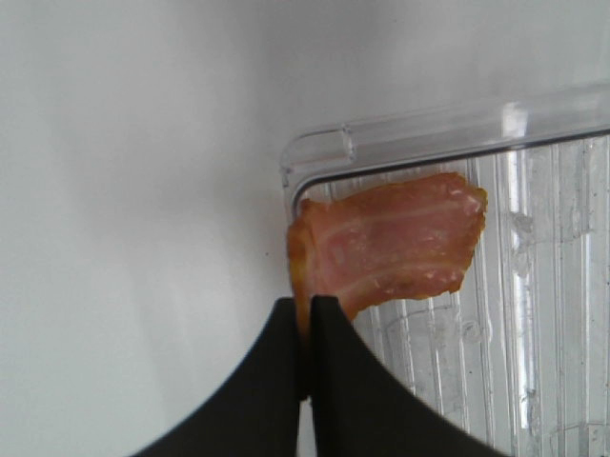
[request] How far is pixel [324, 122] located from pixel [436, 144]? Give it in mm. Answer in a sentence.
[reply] The distance from pixel [324, 122] to pixel [436, 144] is 44 millimeters.
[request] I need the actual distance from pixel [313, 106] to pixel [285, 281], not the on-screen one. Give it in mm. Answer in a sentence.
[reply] Pixel [313, 106] and pixel [285, 281] are 70 millimeters apart.
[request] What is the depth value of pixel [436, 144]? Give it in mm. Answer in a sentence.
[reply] The camera is separated from pixel [436, 144] by 181 millimeters.
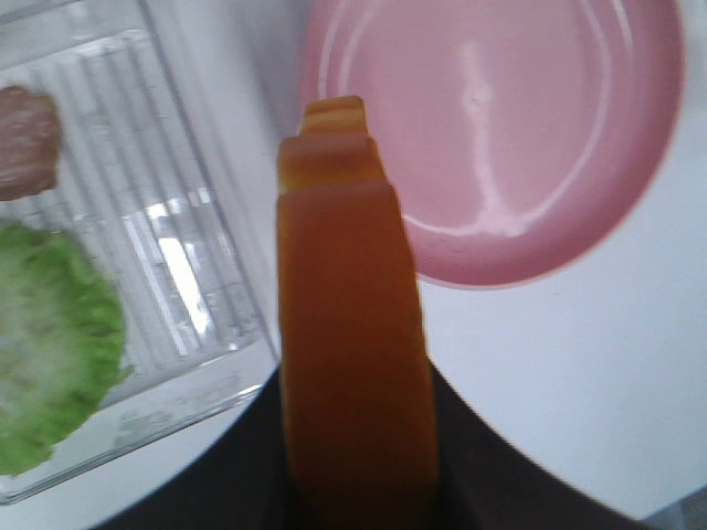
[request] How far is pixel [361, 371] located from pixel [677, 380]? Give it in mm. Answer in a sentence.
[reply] The distance from pixel [361, 371] to pixel [677, 380] is 377 millimeters.
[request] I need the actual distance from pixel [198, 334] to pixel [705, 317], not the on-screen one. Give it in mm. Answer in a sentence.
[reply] Pixel [198, 334] and pixel [705, 317] are 323 millimeters apart.
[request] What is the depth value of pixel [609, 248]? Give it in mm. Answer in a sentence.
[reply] The camera is separated from pixel [609, 248] by 339 millimeters.
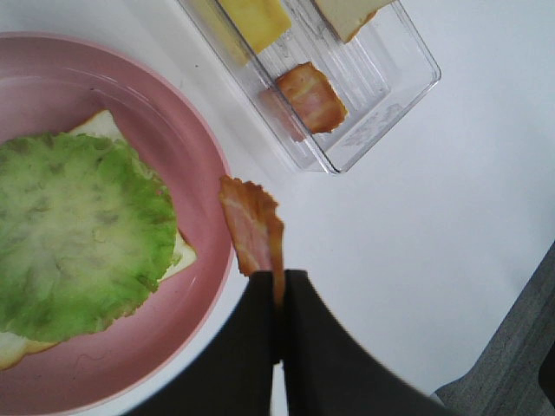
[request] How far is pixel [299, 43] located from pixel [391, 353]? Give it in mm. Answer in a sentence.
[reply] The distance from pixel [299, 43] to pixel [391, 353] is 271 millimeters.
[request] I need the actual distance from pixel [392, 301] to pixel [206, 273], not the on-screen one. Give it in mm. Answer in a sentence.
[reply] Pixel [392, 301] and pixel [206, 273] are 178 millimeters apart.
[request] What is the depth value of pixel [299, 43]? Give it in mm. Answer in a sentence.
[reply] The camera is separated from pixel [299, 43] by 344 millimeters.
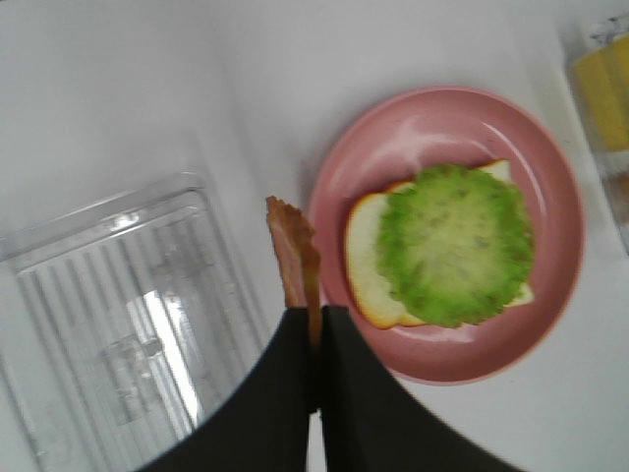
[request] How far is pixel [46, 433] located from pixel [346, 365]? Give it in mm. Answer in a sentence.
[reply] The distance from pixel [46, 433] to pixel [346, 365] is 299 millimeters.
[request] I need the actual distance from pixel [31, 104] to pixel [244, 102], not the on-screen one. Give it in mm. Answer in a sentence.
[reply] Pixel [31, 104] and pixel [244, 102] are 135 millimeters apart.
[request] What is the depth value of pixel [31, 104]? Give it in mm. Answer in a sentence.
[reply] The camera is separated from pixel [31, 104] by 313 millimeters.
